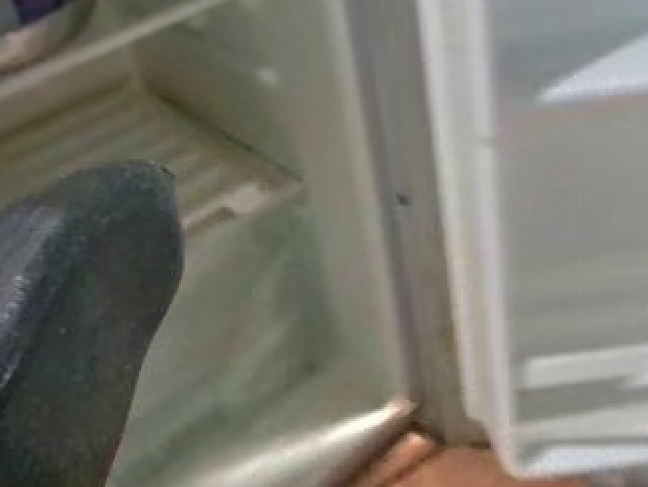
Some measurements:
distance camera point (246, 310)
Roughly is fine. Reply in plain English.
From where the picture was taken, point (246, 310) is about 74 cm away.
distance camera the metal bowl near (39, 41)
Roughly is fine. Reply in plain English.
From where the picture was taken, the metal bowl near (39, 41) is about 53 cm away.
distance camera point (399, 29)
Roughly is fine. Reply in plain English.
From where the picture was taken, point (399, 29) is about 51 cm away.
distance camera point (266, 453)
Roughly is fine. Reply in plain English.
From where the picture was taken, point (266, 453) is about 78 cm away.
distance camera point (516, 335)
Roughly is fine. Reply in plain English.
From where the picture was taken, point (516, 335) is about 60 cm away.
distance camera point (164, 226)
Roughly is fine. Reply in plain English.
From where the picture was taken, point (164, 226) is about 10 cm away.
